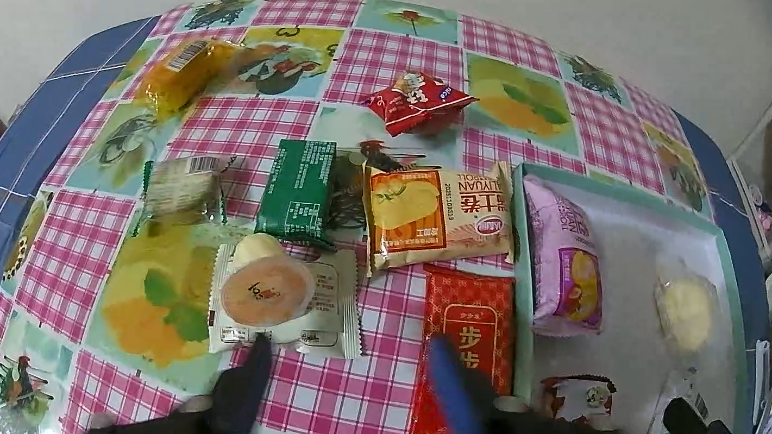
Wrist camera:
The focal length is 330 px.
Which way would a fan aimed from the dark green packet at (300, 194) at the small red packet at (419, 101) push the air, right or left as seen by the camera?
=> right
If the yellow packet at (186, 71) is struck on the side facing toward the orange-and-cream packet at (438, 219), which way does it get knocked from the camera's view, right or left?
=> left
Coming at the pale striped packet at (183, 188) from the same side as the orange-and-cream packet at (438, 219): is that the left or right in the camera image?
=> right
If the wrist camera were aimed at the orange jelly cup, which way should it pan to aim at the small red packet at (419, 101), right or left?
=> right
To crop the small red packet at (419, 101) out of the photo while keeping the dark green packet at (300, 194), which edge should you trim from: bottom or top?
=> top
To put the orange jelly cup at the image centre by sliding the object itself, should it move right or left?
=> right
